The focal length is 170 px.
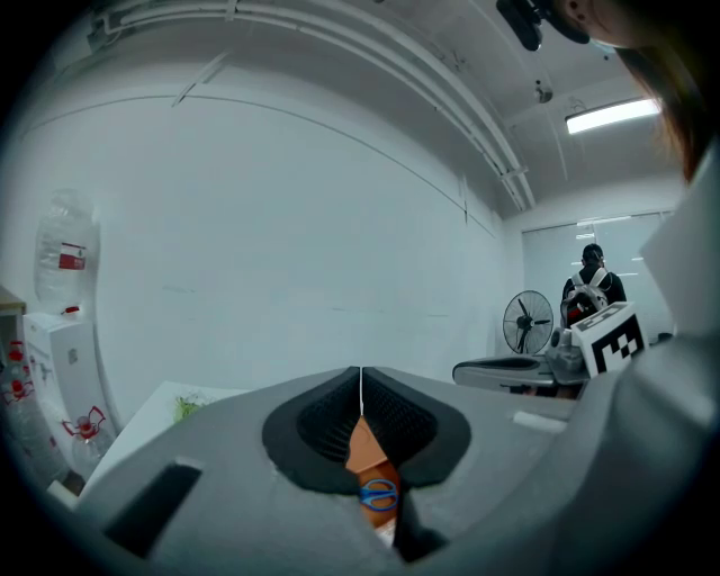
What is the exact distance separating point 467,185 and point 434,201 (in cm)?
87.5

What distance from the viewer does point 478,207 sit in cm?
172.8

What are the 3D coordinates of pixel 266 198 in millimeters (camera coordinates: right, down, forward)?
(-440, -405, 677)

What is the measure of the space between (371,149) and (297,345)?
4.244 ft

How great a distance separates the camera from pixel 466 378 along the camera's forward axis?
15.6cm

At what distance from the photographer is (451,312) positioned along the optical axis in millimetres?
1323

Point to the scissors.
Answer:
(378, 494)

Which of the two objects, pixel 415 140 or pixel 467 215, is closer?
pixel 415 140

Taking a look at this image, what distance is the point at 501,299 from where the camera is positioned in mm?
1977

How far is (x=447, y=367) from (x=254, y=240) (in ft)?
5.380

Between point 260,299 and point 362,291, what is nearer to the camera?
point 260,299

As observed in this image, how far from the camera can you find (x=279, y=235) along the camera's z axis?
71.1 cm

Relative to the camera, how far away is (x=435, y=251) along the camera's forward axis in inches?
48.54

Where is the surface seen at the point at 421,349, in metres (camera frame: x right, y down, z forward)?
(0.428, 0.452, 1.130)

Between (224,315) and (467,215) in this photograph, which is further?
(467,215)

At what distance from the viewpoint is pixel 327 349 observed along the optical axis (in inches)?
31.82

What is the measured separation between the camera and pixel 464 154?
1.702 meters

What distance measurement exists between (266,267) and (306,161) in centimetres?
60.3
